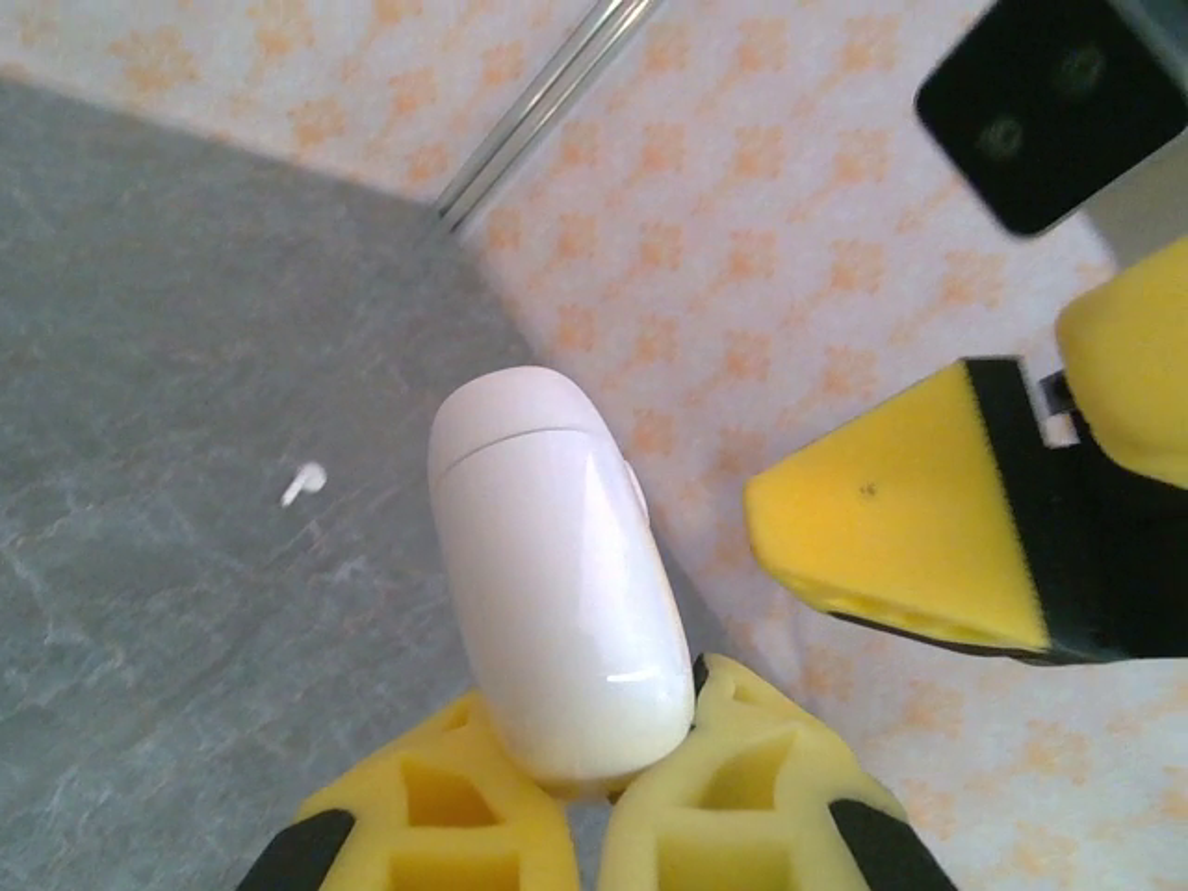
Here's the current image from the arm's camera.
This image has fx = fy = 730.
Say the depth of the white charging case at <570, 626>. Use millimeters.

62 mm

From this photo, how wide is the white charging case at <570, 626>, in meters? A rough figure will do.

0.02 m

